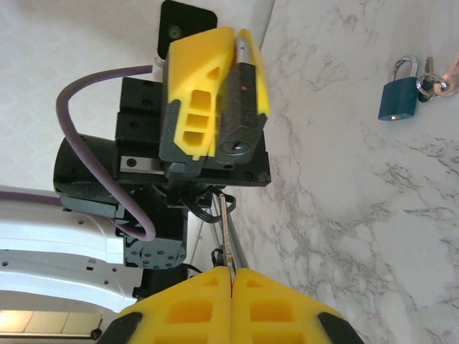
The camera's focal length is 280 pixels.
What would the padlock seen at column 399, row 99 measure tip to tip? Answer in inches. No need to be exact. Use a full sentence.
The estimated length of the padlock seen at column 399, row 99 is 2 in.
